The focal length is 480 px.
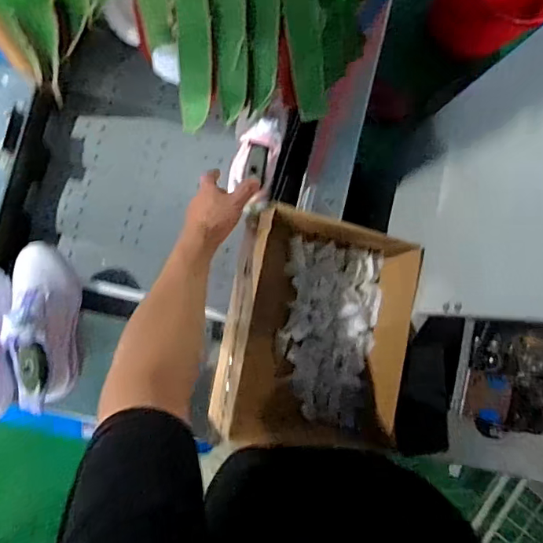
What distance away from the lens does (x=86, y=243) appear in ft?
2.647

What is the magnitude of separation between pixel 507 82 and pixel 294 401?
53.5cm

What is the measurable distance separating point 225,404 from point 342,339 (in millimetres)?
224

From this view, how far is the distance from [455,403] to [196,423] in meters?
0.375

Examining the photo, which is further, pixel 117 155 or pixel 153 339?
pixel 117 155

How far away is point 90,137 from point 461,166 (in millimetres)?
595

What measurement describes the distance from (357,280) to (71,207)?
0.491 m

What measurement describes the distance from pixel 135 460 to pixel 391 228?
585 mm

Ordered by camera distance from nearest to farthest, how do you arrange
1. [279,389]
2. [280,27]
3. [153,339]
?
1. [153,339]
2. [280,27]
3. [279,389]

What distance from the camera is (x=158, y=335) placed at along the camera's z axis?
473 mm

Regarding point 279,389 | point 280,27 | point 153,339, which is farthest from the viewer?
point 279,389

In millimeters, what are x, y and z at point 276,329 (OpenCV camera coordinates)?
(8, 91, 747)

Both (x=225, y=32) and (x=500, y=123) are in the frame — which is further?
(x=225, y=32)

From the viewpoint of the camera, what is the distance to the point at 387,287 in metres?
0.781

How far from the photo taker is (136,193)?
2.665ft

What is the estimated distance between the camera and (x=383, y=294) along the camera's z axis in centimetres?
77.9

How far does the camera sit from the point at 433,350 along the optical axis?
0.791 m

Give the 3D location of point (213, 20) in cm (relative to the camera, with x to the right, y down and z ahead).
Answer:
(-8.0, -34.5, 65.9)

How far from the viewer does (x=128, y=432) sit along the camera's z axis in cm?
56.7

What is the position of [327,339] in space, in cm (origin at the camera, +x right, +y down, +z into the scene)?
(8.9, 10.8, 76.2)

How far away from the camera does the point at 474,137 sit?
0.648m

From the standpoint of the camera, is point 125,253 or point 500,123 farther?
point 125,253

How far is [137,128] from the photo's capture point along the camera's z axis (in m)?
0.818
